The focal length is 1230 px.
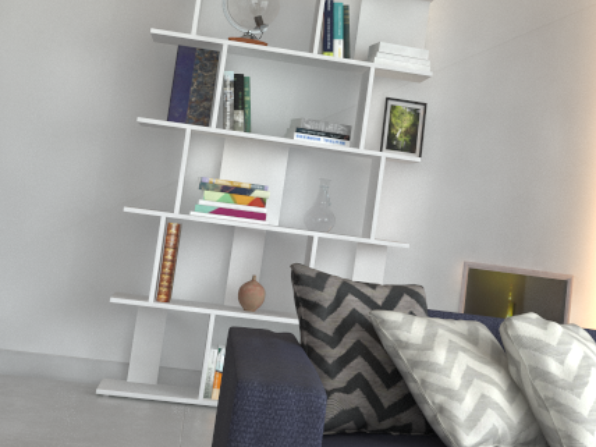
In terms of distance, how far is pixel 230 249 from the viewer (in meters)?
5.30

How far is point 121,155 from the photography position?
5.26m

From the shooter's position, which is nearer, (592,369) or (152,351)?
(592,369)

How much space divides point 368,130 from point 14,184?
149 centimetres

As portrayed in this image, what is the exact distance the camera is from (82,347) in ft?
17.3

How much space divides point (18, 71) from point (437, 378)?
297 cm

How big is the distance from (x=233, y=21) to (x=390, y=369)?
2639mm

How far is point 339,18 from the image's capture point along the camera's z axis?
5.09 metres

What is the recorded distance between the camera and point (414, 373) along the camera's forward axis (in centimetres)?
286

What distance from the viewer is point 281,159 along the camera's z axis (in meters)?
5.27

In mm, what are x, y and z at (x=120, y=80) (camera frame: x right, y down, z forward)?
(-741, -606, 5254)

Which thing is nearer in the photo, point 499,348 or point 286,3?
point 499,348

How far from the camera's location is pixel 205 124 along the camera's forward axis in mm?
5048

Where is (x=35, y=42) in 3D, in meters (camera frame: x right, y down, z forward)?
(-1.08, -0.76, 5.23)

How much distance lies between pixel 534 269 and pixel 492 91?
811 millimetres

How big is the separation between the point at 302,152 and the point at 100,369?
123cm

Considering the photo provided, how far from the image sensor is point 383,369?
2.98 metres

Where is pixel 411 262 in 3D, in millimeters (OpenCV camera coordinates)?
(494, 169, 5354)

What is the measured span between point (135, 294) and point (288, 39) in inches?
49.3

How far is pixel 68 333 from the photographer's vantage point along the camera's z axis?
526cm
